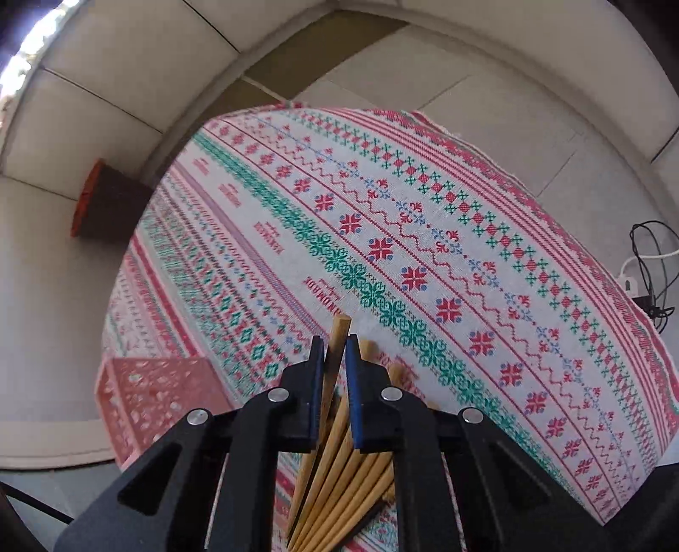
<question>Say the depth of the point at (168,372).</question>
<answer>around 17.4 cm</answer>
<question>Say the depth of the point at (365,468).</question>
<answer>around 12.9 cm</answer>
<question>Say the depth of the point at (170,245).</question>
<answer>around 24.8 cm</answer>
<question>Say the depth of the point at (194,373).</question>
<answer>around 19.7 cm</answer>
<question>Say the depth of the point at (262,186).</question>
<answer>around 21.2 cm</answer>
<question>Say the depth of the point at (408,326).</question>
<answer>around 14.9 cm</answer>
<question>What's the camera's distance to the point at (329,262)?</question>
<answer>around 17.6 cm</answer>
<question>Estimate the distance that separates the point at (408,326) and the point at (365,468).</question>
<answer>around 9.3 cm</answer>
